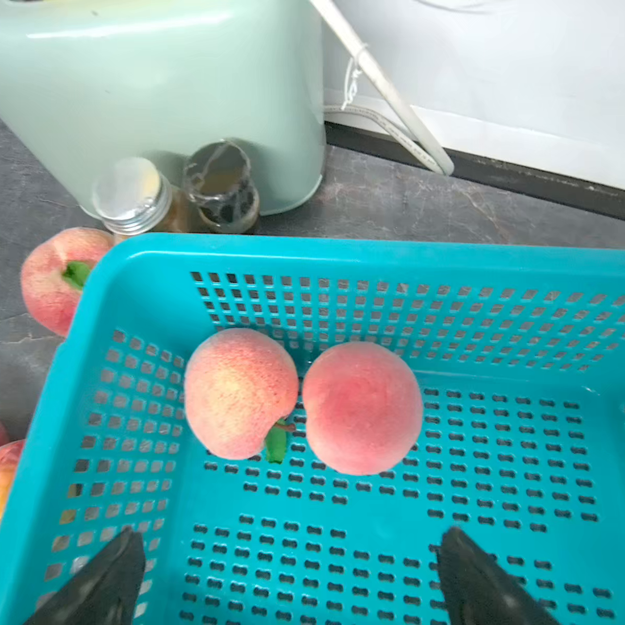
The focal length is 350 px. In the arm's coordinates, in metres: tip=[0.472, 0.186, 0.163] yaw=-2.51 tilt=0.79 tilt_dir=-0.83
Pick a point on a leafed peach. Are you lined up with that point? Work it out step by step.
Leafed peach: pixel (240, 392)
Where the gripper would land, going straight down: (316, 464)
Gap right in the picture ≈ -0.039 m
Gap up in the picture ≈ 0.038 m
Picture right, in the arm's axes = (cos(yaw), sin(yaw)) = (cos(-2.51), sin(-2.51)) = (-0.807, -0.590)
Picture up, in the arm's axes = (-sin(yaw), cos(yaw)) = (0.590, -0.807)
Move = gap right × picture right + gap up × picture up = -0.039 × (-0.807, -0.590) + 0.038 × (0.590, -0.807) = (0.054, -0.008) m
Goal = tip + move = (0.472, 0.186) + (0.054, -0.008) = (0.526, 0.178) m
Length of the move = √(0.054² + (-0.008)²) = 0.055 m
Lined up (within 0.02 m)? 0.055 ≥ 0.02, so no
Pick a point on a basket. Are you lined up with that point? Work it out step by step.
Basket: pixel (341, 251)
Where the gripper would land, going straight down: (316, 464)
Gap right in the picture ≈ 0.019 m
Gap up in the picture ≈ 0.102 m
Picture right, in the arm's axes = (cos(yaw), sin(yaw)) = (cos(-2.51), sin(-2.51)) = (-0.807, -0.590)
Picture up, in the arm's axes = (-sin(yaw), cos(yaw)) = (0.590, -0.807)
Move = gap right × picture right + gap up × picture up = 0.019 × (-0.807, -0.590) + 0.102 × (0.590, -0.807) = (0.045, -0.094) m
Goal = tip + move = (0.472, 0.186) + (0.045, -0.094) = (0.517, 0.092) m
Length of the move = √(0.045² + (-0.094)²) = 0.104 m
Lined up (within 0.02 m)? 0.104 ≥ 0.02, so no
